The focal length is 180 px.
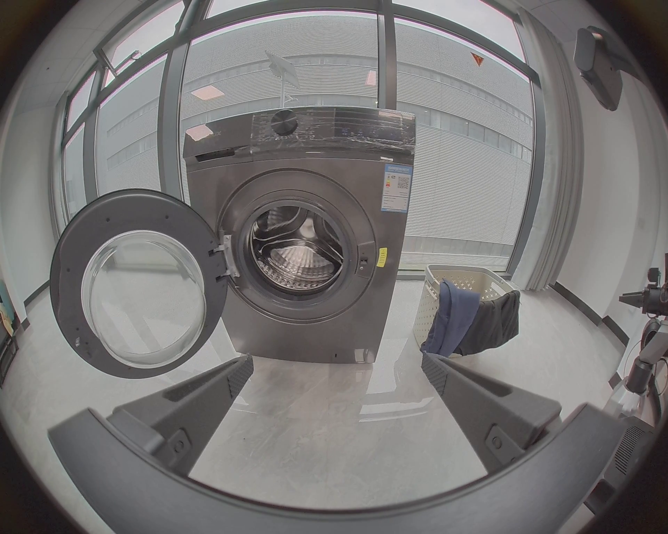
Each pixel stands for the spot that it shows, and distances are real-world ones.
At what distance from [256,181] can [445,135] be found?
50.82 inches

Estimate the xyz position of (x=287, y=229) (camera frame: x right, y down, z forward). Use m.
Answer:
(-0.189, -0.152, 0.721)

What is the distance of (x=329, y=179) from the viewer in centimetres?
38.5

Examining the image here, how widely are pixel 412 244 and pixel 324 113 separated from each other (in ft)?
3.81

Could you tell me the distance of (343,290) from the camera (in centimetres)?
51.9

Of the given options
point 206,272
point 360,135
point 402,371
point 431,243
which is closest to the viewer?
point 360,135

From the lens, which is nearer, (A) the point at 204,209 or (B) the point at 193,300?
(B) the point at 193,300

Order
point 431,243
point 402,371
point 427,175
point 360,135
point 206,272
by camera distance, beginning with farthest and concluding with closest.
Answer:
point 431,243 → point 427,175 → point 402,371 → point 206,272 → point 360,135

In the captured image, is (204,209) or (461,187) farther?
(461,187)

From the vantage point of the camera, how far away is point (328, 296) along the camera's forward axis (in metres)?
0.53

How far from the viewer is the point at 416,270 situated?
53.65 inches

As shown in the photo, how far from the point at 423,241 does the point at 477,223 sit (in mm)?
511

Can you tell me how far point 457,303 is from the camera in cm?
50.0

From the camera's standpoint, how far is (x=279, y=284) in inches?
23.81

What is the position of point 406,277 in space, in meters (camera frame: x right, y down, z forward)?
(0.546, 0.080, 1.310)

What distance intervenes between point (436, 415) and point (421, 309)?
43.9 centimetres

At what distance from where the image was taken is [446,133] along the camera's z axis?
36.56 inches

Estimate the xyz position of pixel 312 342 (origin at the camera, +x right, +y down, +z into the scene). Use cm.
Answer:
(-7.4, 26.8, 61.3)

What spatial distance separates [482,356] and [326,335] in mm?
760

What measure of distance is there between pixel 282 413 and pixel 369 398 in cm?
30.5

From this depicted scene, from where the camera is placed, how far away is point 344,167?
36.9 centimetres

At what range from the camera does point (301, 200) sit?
16.12 inches

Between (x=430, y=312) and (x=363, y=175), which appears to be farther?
(x=430, y=312)
